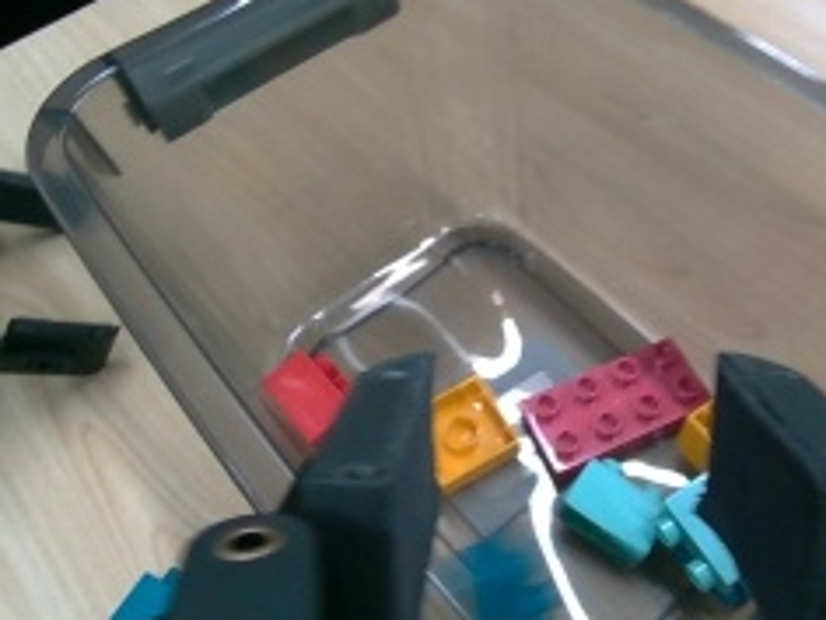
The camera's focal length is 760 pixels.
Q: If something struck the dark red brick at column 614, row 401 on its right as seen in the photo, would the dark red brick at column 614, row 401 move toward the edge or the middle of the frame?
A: the middle
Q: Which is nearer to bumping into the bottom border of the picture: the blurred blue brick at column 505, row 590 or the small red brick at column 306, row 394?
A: the blurred blue brick
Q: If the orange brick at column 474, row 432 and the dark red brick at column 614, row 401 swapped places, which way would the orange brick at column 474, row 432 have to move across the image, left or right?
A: right
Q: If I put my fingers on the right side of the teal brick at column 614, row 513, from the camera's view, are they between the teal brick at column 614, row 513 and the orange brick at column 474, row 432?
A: no
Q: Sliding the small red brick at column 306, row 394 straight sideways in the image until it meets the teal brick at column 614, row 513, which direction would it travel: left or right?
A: right
